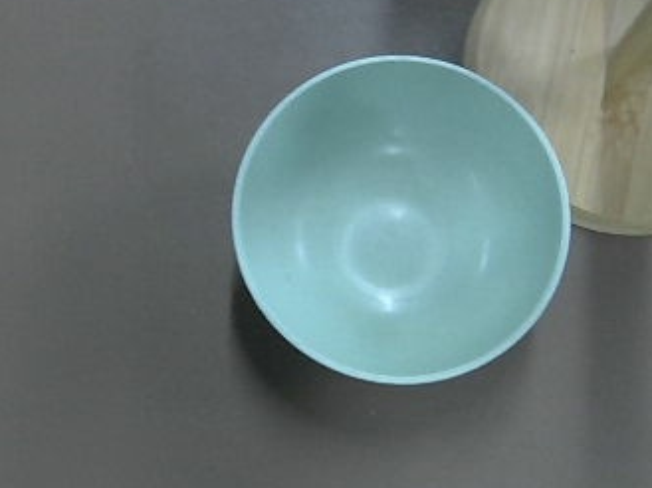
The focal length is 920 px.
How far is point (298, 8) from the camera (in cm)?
44.8
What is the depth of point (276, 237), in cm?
39.6
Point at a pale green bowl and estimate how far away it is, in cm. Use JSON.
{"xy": [399, 211], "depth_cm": 42.0}
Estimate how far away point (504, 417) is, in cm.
40.9
